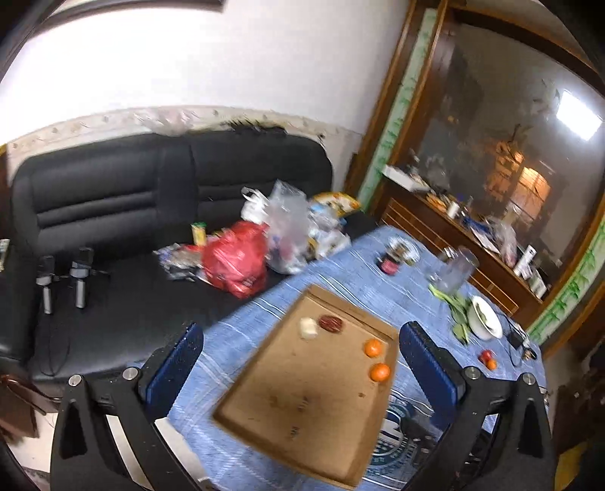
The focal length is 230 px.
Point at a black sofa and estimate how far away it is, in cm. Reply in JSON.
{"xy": [114, 195], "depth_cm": 69.7}
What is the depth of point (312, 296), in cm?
44.7
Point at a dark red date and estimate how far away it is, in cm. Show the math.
Location: (330, 323)
Opposite edges: (318, 318), (343, 328)
Span in the image = √((343 − 318)² + (328 − 318)²) = 27 px
Physical span ≈ 4.7 cm
Depth = focal length × physical span ÷ span in the image = 230 × 4.7 ÷ 27 = 40.0 cm
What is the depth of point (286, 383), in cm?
29.7
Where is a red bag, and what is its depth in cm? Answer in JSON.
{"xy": [235, 259], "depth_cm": 74.8}
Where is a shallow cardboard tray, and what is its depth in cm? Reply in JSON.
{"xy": [303, 415], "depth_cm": 26.4}
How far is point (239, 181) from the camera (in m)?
1.053
